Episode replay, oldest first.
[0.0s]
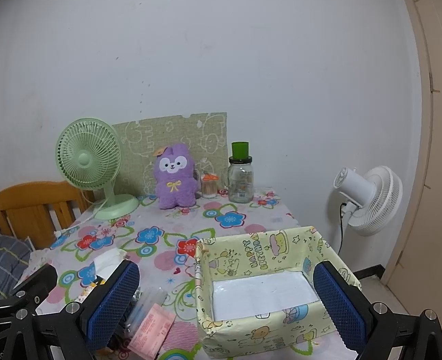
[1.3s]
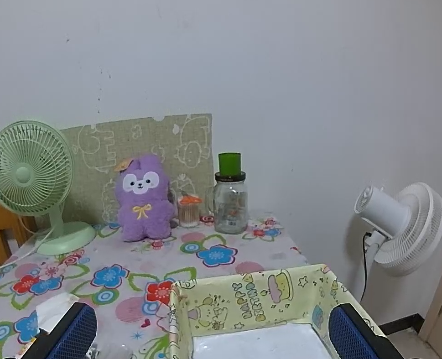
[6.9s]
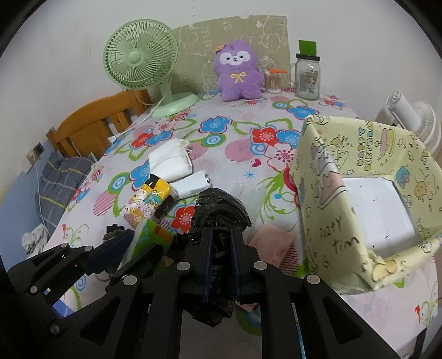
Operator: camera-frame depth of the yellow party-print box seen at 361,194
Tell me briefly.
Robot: It's 174 mm away.
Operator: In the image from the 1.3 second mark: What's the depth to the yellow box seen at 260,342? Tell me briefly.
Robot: 310 mm, roughly.
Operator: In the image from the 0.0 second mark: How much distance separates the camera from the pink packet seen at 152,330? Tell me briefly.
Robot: I'd estimate 226 mm.
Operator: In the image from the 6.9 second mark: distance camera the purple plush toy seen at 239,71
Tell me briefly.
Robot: I'd estimate 419 mm.
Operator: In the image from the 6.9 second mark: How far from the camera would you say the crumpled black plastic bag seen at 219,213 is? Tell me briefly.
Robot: I'd estimate 135 mm.
